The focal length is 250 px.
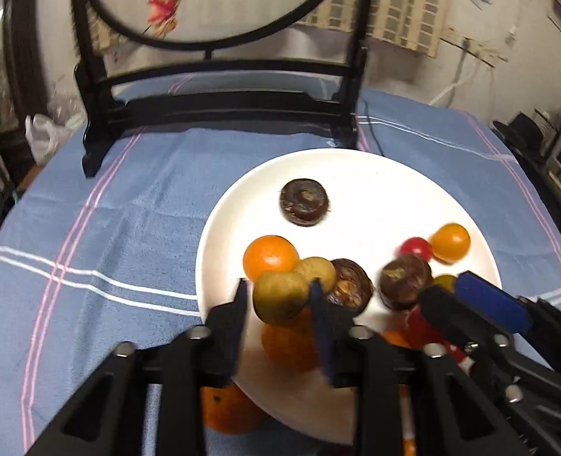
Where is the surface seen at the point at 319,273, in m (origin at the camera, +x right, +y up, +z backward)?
(0.022, -0.026, -0.137)

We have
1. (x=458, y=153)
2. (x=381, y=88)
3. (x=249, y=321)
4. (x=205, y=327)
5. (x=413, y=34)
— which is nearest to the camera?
(x=205, y=327)

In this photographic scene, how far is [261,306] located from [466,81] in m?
1.227

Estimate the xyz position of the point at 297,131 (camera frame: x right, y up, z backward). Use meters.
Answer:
(0.024, 0.133, -0.321)

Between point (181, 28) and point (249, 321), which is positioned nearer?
point (249, 321)

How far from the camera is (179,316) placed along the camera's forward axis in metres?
0.164

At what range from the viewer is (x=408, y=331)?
12.3 cm

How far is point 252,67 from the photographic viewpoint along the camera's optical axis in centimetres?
23.8

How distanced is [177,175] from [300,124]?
0.185m

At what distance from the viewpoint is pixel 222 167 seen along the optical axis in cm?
26.6

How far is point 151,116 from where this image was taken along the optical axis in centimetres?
27.6

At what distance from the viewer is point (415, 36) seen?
562 mm

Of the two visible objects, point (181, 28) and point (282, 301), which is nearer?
point (282, 301)

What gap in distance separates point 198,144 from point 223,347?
0.877 ft

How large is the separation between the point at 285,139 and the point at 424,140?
9.67 inches

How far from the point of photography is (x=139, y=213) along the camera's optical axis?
21.3 cm

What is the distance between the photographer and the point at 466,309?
0.079 metres

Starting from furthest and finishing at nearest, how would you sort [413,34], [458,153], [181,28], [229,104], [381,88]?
[381,88], [413,34], [458,153], [229,104], [181,28]

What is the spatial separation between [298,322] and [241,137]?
0.252 metres

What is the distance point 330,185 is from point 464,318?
7.20 inches

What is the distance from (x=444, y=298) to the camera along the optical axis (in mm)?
93

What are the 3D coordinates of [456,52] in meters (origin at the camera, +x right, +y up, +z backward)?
(0.739, 0.729, -0.636)
